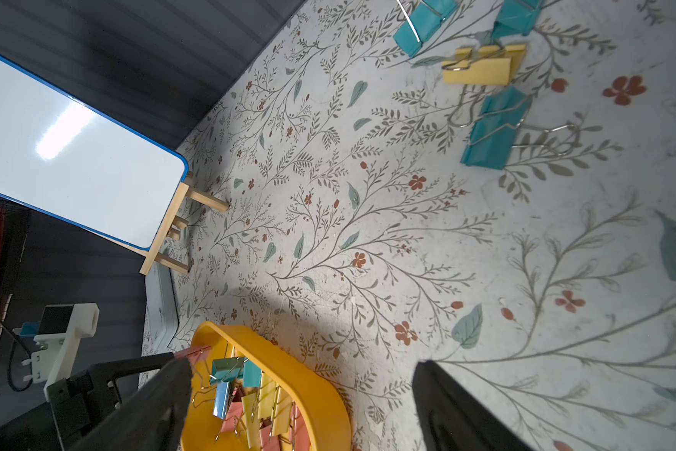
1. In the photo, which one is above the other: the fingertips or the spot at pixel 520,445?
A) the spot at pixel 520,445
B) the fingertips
B)
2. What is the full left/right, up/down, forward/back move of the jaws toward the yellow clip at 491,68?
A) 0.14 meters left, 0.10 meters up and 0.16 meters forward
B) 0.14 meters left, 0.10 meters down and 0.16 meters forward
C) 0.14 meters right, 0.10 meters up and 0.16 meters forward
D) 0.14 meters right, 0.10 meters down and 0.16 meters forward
C)
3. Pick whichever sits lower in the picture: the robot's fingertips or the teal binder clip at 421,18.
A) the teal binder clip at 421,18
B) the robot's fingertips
B)
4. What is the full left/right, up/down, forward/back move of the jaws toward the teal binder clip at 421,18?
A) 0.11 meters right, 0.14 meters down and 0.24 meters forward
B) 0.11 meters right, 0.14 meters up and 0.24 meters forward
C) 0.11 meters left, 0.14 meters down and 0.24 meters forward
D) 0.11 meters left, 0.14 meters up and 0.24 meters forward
B)
